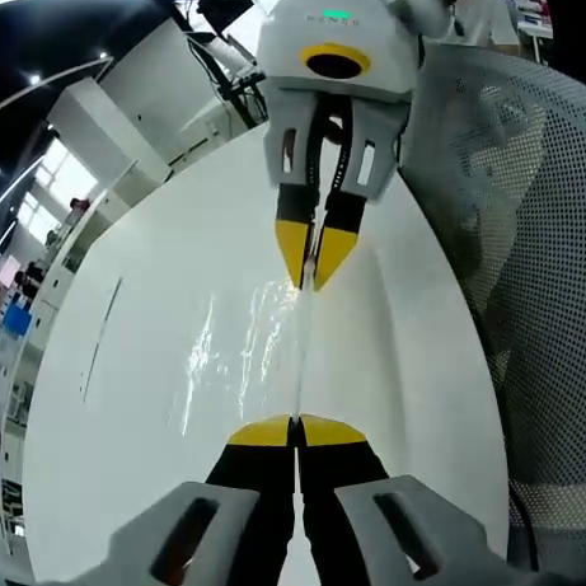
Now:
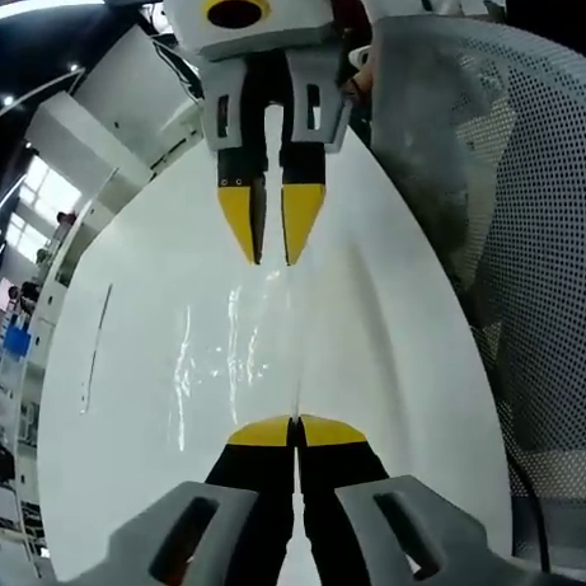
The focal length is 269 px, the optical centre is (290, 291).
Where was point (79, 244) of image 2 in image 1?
[90, 232]
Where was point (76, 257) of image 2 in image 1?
[86, 245]
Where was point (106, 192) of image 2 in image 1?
[122, 184]
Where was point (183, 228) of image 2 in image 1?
[203, 226]
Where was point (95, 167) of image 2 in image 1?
[114, 157]
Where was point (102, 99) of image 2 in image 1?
[128, 90]
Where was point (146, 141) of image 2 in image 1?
[168, 137]
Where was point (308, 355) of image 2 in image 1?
[323, 361]
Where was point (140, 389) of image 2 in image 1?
[144, 381]
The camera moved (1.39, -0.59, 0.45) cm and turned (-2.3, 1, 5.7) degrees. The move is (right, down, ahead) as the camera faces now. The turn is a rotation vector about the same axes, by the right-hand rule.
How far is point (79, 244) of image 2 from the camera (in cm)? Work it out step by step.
Same point in image 1: (90, 232)
Lens distortion: too large to triangulate
Depth by eye ≈ 214.0 cm
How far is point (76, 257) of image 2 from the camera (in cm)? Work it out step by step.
Same point in image 1: (86, 245)
Lens distortion: too large to triangulate
Depth by eye ≈ 214.7 cm
